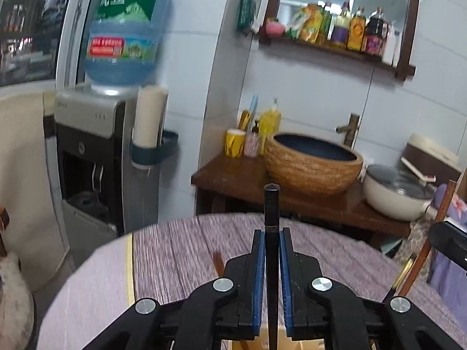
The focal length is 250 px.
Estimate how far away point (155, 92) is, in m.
0.607
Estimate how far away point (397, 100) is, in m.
1.061
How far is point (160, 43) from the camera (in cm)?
75.7
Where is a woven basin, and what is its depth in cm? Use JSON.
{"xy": [306, 163], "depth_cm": 78.7}
